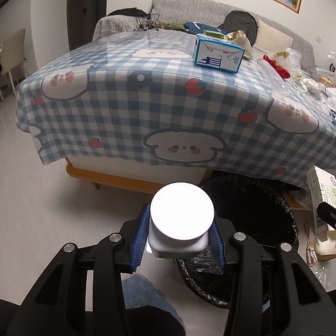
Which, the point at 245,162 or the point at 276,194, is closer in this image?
the point at 245,162

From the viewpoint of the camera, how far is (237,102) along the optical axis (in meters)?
0.17

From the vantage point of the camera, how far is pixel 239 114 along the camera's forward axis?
183 millimetres

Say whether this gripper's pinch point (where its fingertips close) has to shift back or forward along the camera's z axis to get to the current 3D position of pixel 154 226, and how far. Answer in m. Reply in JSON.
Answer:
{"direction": "back", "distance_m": 0.045}

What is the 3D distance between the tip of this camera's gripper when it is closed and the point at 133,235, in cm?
5.6

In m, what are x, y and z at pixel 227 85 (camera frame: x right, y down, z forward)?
(0.068, -0.097, 0.158)

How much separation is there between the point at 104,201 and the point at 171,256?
0.50 m

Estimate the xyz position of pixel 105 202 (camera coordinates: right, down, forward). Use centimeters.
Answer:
(-23.0, 12.4, 54.5)

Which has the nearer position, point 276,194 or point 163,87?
point 163,87

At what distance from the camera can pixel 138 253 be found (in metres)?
0.07

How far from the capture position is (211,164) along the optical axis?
0.909ft

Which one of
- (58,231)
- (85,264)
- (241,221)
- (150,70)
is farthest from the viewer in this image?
(58,231)

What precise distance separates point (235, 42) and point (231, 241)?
41.0cm

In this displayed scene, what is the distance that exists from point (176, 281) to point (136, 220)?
17.53 inches

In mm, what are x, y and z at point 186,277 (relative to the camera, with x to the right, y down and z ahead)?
(28, 172, 206)

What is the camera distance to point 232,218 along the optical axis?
41.1cm

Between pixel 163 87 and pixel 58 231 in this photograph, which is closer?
pixel 163 87

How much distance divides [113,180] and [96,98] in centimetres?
26.5

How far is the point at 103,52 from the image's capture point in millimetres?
229

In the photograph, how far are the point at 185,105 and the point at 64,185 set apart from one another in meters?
0.61

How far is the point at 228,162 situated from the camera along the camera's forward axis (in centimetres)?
26.4

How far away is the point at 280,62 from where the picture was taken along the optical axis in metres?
0.27

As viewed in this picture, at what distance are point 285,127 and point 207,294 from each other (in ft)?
0.93

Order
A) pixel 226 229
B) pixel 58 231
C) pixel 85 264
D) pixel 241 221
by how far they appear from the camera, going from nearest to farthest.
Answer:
pixel 85 264, pixel 226 229, pixel 241 221, pixel 58 231

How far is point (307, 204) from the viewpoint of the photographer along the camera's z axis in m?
0.36

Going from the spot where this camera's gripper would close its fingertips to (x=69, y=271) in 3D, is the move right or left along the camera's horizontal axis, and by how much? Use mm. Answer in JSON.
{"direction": "left", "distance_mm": 50}

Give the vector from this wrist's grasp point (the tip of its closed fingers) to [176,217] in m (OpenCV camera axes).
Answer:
(-0.002, -0.009, -0.047)
